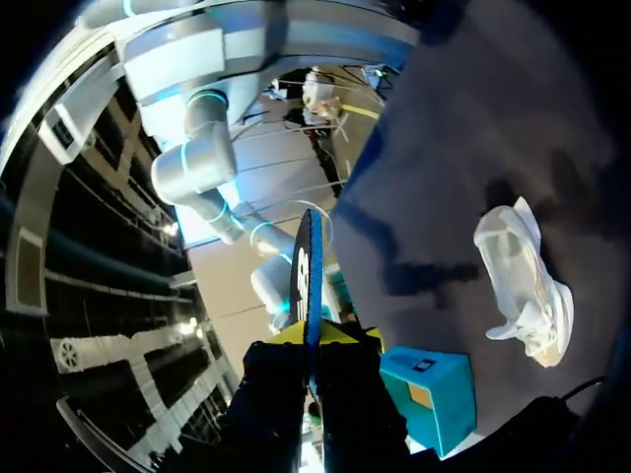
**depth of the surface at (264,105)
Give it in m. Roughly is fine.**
2.4

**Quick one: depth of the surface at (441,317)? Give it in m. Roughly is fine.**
0.4

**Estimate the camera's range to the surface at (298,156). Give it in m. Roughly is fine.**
2.6

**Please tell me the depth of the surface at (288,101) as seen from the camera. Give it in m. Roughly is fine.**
2.3

